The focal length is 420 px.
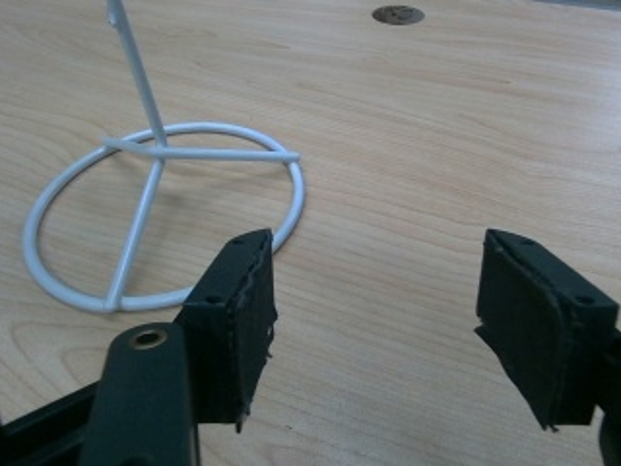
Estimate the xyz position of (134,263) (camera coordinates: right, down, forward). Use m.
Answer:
(-0.079, 0.014, 0.196)

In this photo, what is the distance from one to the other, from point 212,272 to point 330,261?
0.111m

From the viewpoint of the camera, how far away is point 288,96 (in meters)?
0.292

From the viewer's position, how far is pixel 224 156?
21.9 cm

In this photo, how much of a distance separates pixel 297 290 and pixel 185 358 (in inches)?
4.58

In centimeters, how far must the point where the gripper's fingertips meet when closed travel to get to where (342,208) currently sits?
10.2

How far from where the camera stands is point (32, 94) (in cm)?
31.4

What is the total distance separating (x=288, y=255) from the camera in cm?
19.2

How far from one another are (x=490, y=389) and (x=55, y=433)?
130 millimetres

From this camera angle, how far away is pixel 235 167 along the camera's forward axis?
0.785ft

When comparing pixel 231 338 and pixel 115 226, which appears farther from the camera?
pixel 115 226

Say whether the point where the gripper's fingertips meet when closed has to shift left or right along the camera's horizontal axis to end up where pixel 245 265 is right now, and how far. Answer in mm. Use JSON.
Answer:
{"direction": "left", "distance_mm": 30}

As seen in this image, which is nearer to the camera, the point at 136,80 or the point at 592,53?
the point at 136,80

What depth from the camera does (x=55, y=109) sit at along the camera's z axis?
296 millimetres

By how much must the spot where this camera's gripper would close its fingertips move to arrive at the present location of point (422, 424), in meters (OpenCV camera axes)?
(0.020, 0.057, 0.026)

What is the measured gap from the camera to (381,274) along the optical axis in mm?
181

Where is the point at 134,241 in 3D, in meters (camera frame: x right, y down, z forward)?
(-0.075, 0.004, 0.187)

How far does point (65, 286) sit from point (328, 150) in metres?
0.148

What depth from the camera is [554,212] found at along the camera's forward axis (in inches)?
7.87

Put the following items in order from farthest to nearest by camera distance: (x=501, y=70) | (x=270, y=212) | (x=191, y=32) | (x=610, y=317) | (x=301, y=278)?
1. (x=191, y=32)
2. (x=501, y=70)
3. (x=270, y=212)
4. (x=301, y=278)
5. (x=610, y=317)

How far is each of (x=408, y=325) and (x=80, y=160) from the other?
203 mm

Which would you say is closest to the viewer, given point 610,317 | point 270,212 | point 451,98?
point 610,317

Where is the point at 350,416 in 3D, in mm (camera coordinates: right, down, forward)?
(14, 62, 141)

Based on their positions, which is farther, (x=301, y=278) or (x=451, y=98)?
(x=451, y=98)

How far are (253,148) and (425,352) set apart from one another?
15.5 cm

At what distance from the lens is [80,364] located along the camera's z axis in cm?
16.3

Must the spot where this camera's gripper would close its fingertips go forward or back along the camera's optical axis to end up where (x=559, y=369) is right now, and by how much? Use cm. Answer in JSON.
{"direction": "back", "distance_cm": 4.3}
